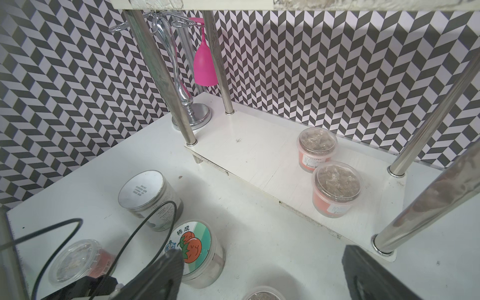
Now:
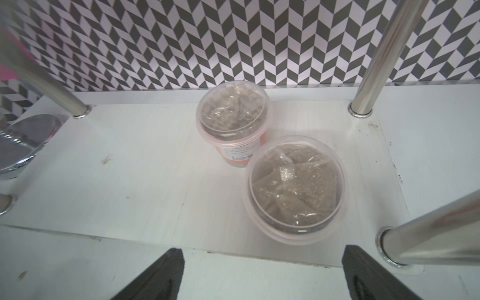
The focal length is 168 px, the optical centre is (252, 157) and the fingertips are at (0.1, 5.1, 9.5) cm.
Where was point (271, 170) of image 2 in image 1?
[327, 173]
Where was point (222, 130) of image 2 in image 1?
[308, 147]
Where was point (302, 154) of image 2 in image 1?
[345, 173]
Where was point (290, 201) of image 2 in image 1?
[332, 187]
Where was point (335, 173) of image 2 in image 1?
[358, 186]
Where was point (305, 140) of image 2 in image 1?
[350, 169]
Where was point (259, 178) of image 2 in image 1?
[321, 174]
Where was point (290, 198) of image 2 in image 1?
[333, 186]
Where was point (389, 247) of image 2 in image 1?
[377, 242]
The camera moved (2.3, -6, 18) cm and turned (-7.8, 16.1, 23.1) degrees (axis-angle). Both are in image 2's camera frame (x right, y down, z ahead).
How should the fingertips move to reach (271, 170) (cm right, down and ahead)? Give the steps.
In image 1: (327, 173)
Lens distortion: small
Corrected for the turn = (327, 173) rotated by (7.8, -16.1, -23.1) degrees = (273, 131)
Shift in y = 131 - 170 = -39 px
Pixels from centre = 131 - 157 = -26 px
Depth = (focal length * move down - pixels from centre * move ahead) / shift = (168 * (-6) - (-26) * 18) / (-39) = (-1008 - (-468)) / (-39) = -540 / (-39) = 13.8 cm
Right of the camera = (x - centre x) * depth / focal length = (271 - 252) * 13.8 / 168 = 1.6 cm
Down from the camera = (y - centre y) * depth / focal length = (170 - 157) * 13.8 / 168 = 1.1 cm
Offset = (right, down, depth) - fingertips = (1.6, 1.1, 13.8) - (0.1, 5.1, 9.5) = (1.5, -4.0, 4.3) cm
Would the fingertips close on that exact spot? no
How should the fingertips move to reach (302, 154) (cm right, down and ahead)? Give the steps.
In image 1: (345, 173)
Lens distortion: small, but non-square pixels can throw off triangulation
Estimated depth ~ 13.7 cm
Right of the camera = (x - centre x) * depth / focal length = (302 - 252) * 13.7 / 168 = 4.1 cm
Down from the camera = (y - centre y) * depth / focal length = (154 - 157) * 13.7 / 168 = -0.2 cm
Offset = (right, down, depth) - fingertips = (4.1, -0.2, 13.7) - (0.1, 5.1, 9.5) = (4.0, -5.3, 4.2) cm
Would the fingertips close on that exact spot? no
